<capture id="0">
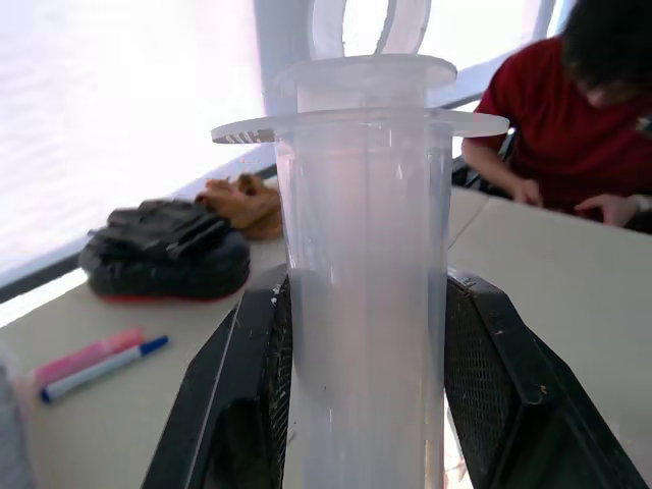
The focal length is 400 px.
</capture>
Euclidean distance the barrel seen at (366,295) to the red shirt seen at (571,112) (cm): 104.4
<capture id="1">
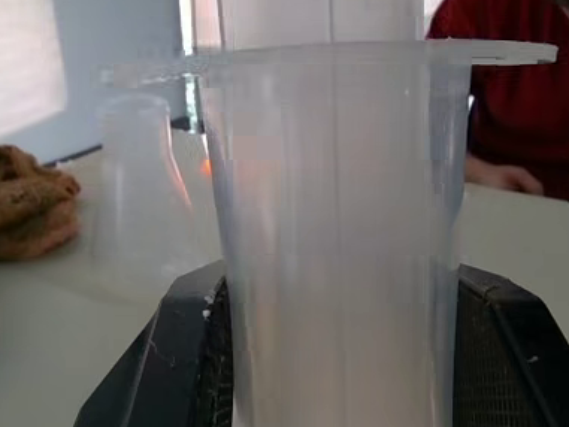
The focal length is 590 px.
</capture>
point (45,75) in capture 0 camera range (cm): 62.0
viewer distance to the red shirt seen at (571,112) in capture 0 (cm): 91.1
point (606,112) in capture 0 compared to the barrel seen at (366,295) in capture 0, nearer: barrel seen at (366,295) in capture 0
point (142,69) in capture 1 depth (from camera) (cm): 8.3
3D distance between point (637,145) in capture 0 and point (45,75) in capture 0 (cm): 115.9
